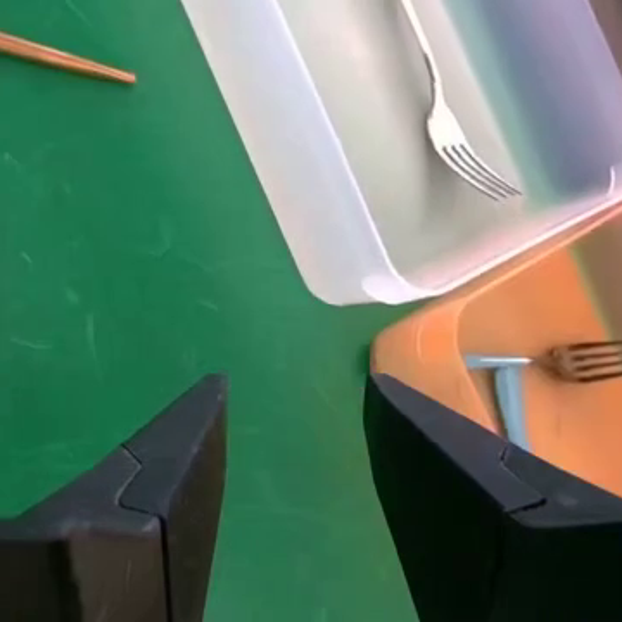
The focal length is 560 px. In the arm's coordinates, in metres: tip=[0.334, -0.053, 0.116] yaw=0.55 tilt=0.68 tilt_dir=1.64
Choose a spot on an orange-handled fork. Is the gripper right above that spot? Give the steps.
Orange-handled fork: pixel (73, 63)
Going straight down, the gripper lands at: (171, 423)
Error right in the picture ≈ -0.049 m
Error up in the picture ≈ 0.145 m
Picture right, in the arm's axes = (cos(yaw), sin(yaw)) = (cos(0.55), sin(0.55)) = (0.853, 0.523)
Picture up, in the arm's axes = (-sin(yaw), cos(yaw)) = (-0.523, 0.853)
Move = error right × picture right + error up × picture up = -0.049 × (0.853, 0.523) + 0.145 × (-0.523, 0.853) = (-0.118, 0.098) m
New position = tip + move = (0.334, -0.053) + (-0.118, 0.098) = (0.216, 0.045) m
Length of the move = √((-0.118)² + 0.098²) = 0.153 m
Lined up (within 0.02 m)? 0.153 ≥ 0.02, so no
